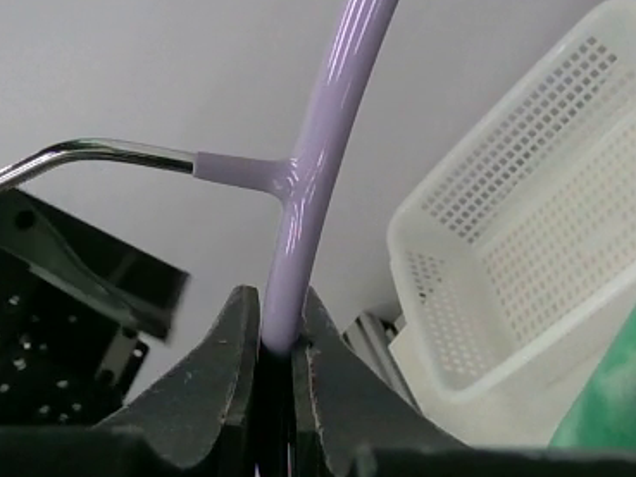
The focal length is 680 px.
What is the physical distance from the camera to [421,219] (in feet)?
2.54

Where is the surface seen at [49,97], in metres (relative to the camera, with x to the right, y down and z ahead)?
(-0.280, -0.147, 0.684)

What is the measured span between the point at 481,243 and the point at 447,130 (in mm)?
144

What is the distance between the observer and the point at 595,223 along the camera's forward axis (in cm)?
67.0

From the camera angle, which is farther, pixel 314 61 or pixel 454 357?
pixel 314 61

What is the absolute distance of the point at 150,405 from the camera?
82mm

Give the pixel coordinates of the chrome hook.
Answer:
[124,152]

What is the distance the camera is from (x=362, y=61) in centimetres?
8.1

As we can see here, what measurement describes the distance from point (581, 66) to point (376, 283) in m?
0.38

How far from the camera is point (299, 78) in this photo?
2.427 ft

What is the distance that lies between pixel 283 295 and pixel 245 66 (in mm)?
649

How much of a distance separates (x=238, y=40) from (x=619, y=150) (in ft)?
1.32

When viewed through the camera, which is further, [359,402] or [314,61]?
[314,61]

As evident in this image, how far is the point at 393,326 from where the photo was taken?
3.022 feet

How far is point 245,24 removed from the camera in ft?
2.28

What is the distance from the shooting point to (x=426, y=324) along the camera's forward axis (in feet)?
2.23

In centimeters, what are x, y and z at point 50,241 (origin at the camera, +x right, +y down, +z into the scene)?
(-9.5, 0.1, 23.6)

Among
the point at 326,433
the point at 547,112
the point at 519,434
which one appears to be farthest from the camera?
the point at 547,112
